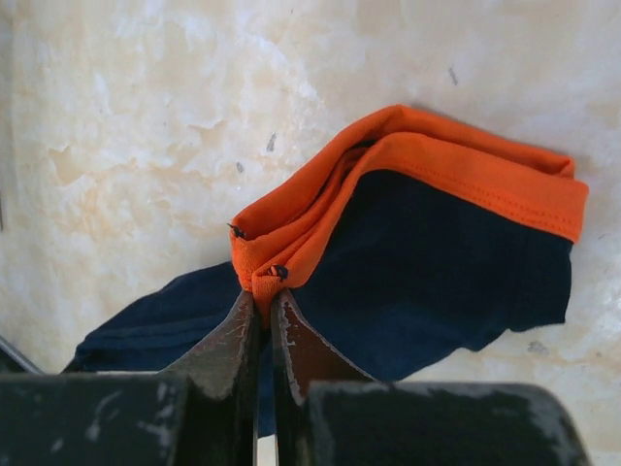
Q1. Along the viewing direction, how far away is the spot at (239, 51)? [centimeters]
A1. 21.2 cm

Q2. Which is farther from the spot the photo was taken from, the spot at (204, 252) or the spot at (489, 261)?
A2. the spot at (204, 252)

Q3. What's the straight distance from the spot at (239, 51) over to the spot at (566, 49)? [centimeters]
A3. 14.2 cm

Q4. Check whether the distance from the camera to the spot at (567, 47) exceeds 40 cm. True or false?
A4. false

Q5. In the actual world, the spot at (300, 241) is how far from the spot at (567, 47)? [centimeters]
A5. 11.5 cm

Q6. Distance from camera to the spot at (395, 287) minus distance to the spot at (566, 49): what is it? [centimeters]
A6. 3.9 cm

